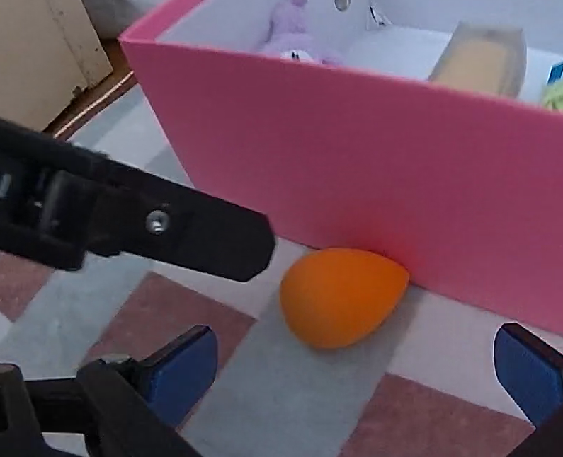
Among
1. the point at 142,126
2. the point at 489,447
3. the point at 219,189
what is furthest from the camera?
the point at 142,126

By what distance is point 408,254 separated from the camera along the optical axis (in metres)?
0.211

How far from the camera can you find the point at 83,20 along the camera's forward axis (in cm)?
41.9

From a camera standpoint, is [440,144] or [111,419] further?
[440,144]

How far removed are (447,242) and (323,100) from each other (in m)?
0.070

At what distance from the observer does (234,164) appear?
0.238 m

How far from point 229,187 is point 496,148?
148 millimetres

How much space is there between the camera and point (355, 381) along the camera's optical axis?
207 mm

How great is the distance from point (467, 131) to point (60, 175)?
0.108m

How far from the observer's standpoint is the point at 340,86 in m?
0.159

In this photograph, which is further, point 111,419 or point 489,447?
point 489,447

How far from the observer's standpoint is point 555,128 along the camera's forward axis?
12.1cm

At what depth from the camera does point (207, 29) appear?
0.258 meters

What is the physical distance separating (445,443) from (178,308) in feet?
0.464

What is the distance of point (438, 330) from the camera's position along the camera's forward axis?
21.1cm

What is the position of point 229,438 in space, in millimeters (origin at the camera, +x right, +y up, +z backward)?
(-23, -86, -206)

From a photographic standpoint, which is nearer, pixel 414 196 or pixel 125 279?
pixel 414 196

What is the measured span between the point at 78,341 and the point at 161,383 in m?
0.182

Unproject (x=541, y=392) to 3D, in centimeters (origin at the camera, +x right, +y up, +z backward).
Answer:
(5.4, -3.6, -9.8)

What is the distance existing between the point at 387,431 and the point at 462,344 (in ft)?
0.156

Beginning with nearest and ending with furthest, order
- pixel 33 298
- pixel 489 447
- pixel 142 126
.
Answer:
pixel 489 447 < pixel 33 298 < pixel 142 126

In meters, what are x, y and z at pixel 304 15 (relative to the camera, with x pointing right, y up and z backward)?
(0.011, 0.125, -0.291)

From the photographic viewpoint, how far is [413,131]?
0.510ft
